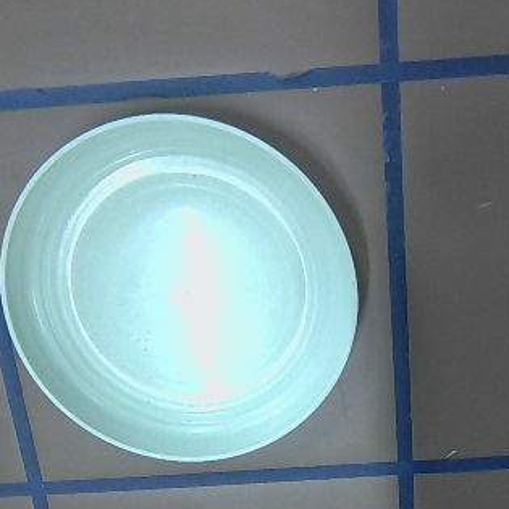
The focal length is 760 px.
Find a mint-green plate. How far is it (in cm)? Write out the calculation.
Position in the image: (180, 285)
Opposite edges: (48, 158), (307, 417)
Apparent size = sqrt((307 - 48)^2 + (417 - 158)^2) = 366 px
Actual size ≈ 19.8 cm
Depth = focal length * actual size / apparent size = 760 * 19.8 / 366 = 41.1 cm
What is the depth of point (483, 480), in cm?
48.5
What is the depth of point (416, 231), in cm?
42.9
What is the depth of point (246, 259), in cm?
42.8
